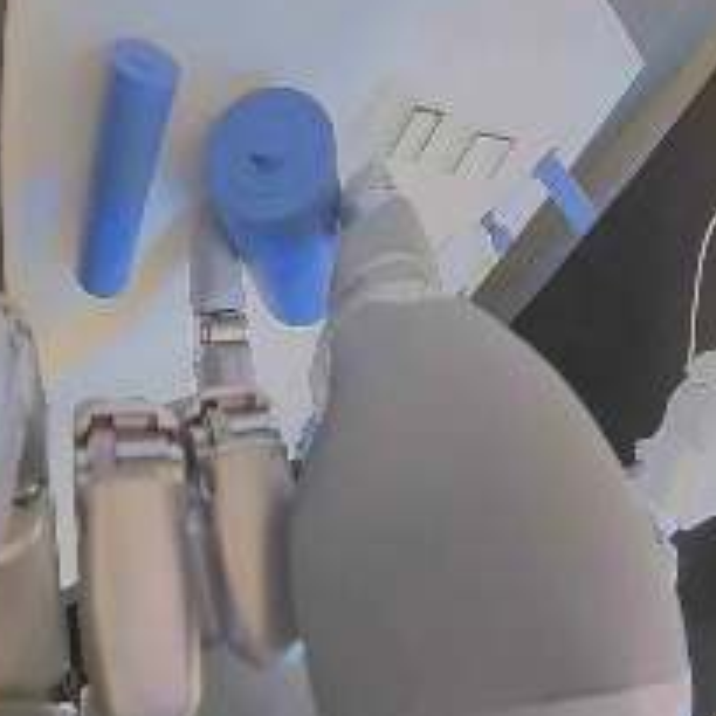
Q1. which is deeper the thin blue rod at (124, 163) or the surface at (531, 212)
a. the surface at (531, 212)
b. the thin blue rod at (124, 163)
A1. a

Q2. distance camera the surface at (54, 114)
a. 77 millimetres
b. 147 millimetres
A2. a

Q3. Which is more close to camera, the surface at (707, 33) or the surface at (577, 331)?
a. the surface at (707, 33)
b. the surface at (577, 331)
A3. a

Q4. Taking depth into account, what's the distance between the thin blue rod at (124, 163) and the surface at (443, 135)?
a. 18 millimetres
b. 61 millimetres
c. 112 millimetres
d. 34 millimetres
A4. c

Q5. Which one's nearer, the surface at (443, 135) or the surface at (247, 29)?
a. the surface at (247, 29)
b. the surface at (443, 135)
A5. a

